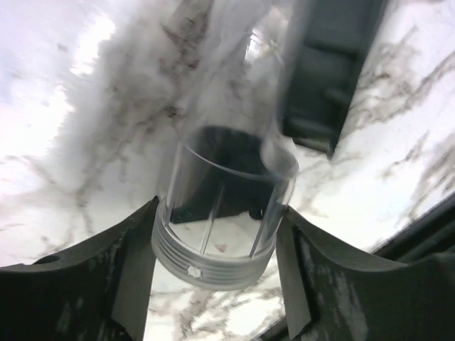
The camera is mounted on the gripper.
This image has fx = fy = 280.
whats the distance to the threaded collar at column 213, row 273 from the gripper fingers
Use cm. Answer: ~3.7 cm
